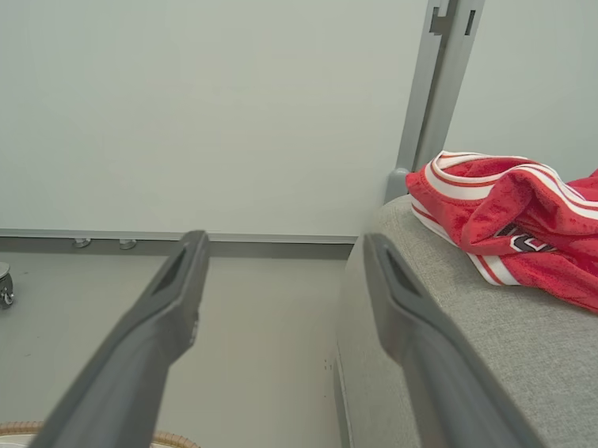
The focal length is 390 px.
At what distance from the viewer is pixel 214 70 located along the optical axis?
61.0cm

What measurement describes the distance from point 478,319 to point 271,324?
1.488 feet

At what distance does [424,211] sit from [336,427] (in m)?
0.35

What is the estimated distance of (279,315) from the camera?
718mm

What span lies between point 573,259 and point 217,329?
1.789ft

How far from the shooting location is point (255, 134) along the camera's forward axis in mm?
673

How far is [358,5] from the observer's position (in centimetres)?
57.0

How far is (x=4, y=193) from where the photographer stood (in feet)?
2.34

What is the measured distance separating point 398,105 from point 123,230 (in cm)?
58.0

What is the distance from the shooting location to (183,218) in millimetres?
764

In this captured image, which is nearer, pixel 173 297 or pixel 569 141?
pixel 173 297

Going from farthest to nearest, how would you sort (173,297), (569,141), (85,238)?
(85,238) > (569,141) > (173,297)

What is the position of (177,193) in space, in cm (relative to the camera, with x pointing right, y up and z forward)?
(-23.5, 5.8, 73.2)

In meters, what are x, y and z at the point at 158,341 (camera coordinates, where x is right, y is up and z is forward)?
(-0.029, -0.024, 0.078)

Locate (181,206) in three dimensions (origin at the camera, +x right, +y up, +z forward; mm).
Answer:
(-230, 35, 749)

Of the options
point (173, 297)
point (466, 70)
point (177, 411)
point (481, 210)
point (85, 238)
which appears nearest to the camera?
point (173, 297)

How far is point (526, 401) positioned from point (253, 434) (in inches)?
15.89

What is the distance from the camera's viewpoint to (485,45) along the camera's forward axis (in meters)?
0.61

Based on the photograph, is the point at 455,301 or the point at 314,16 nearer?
the point at 455,301

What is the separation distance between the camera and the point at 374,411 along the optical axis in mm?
345

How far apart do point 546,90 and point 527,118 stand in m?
0.05

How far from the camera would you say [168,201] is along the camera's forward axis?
0.74m

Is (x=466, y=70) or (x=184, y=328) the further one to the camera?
(x=466, y=70)
